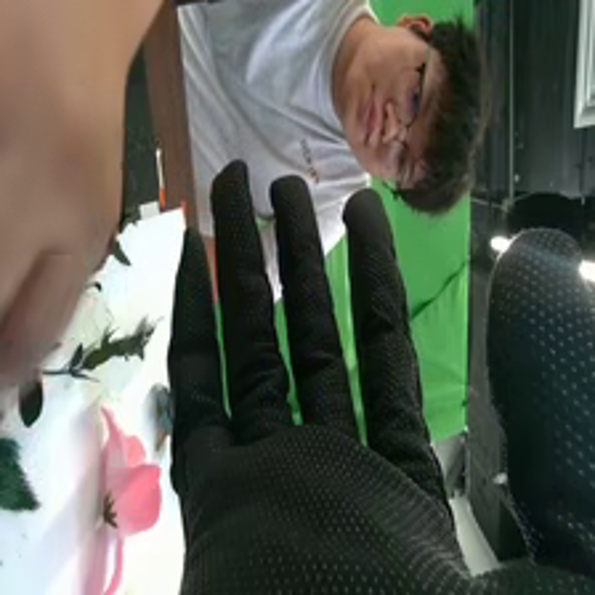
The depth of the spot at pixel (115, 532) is 0.203 metres.
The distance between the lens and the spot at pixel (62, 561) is 0.170 metres.
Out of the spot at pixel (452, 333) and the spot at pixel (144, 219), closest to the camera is the spot at pixel (144, 219).
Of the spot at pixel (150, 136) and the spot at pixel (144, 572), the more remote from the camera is the spot at pixel (150, 136).
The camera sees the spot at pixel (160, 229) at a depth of 0.314 metres.
